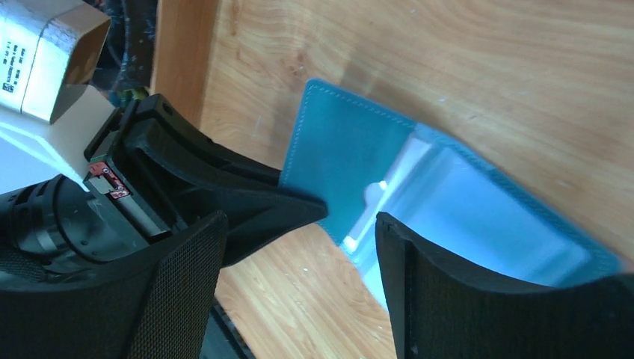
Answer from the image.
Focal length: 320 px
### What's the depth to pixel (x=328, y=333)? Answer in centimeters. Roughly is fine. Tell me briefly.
Estimated at 24 cm.

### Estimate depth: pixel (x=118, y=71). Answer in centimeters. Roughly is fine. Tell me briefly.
The camera is 29 cm from pixel (x=118, y=71).

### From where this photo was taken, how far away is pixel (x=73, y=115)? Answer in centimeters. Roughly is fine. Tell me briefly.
Around 14 cm.

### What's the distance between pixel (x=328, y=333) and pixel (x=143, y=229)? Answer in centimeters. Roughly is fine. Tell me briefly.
16 cm

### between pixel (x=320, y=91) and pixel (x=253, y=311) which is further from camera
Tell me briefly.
Pixel (x=253, y=311) is the farther one.

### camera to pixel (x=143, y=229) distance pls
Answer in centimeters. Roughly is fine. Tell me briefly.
Approximately 16 cm.

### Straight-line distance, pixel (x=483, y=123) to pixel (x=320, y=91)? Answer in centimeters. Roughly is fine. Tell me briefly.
Straight line: 8 cm.

